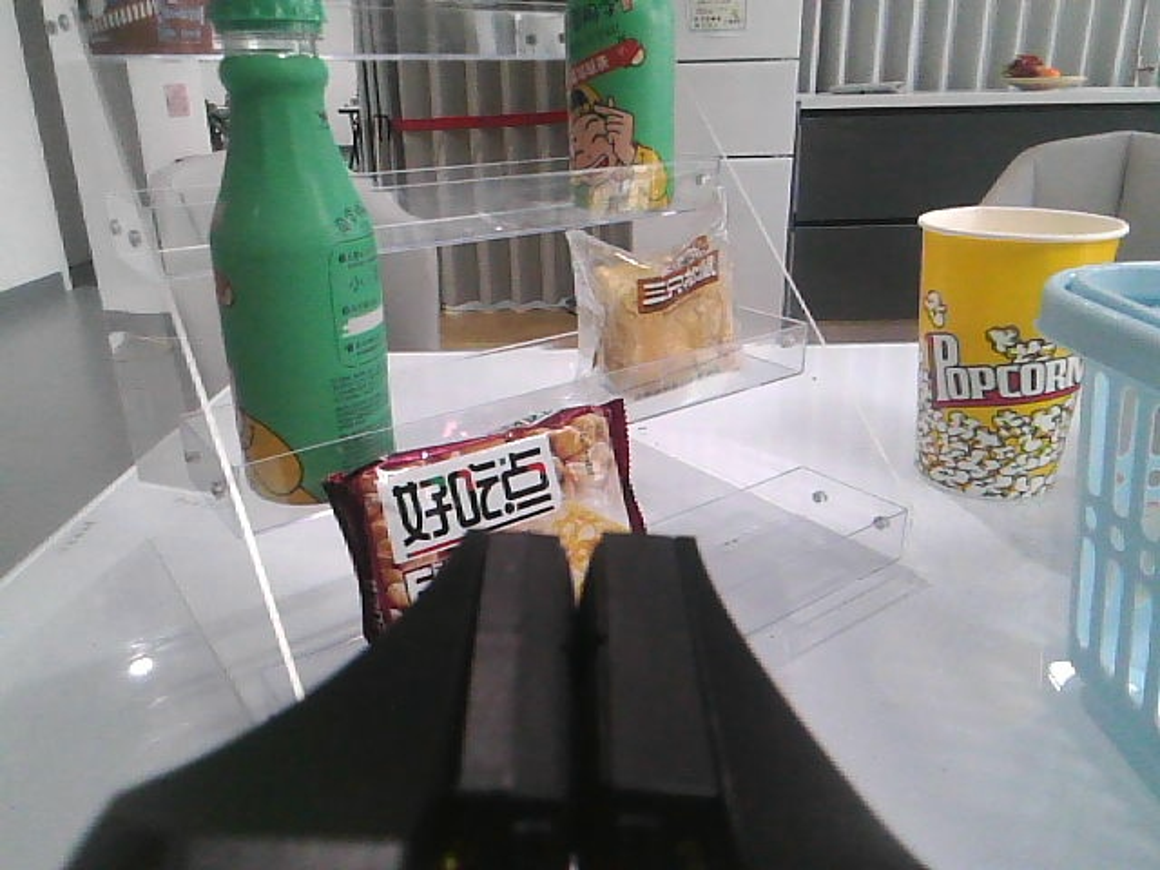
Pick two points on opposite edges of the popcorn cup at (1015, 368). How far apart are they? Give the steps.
Actual size: about 19.6 cm
Endpoints: (1008, 496), (1025, 207)
Apparent size = sqrt((1025 - 1008)^2 + (496 - 207)^2) = 289 px
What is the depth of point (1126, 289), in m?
0.384
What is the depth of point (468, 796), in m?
0.070
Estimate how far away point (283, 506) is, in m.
0.378
